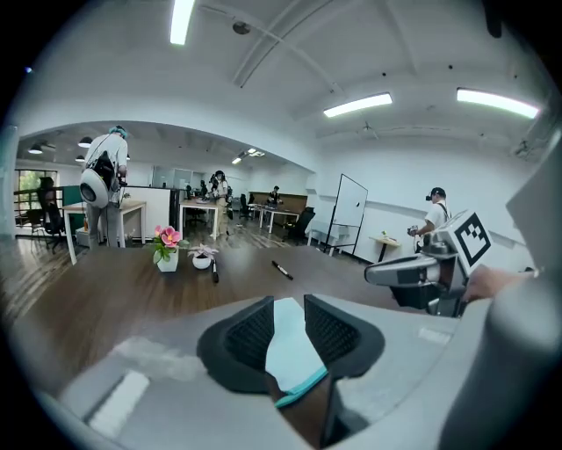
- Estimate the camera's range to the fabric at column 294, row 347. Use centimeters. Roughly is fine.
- 20 cm.
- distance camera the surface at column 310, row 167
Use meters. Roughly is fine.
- 3.46 m.
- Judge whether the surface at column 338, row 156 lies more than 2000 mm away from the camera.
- Yes.
